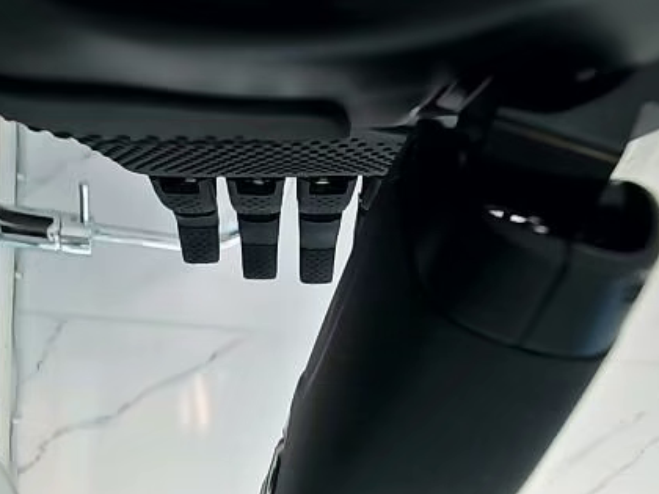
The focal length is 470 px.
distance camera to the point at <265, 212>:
6.7 inches
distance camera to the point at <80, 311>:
24.2 inches
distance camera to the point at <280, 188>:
6.1 inches
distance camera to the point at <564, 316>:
2.2 inches
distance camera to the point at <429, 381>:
2.4 inches
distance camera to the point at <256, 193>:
6.0 inches
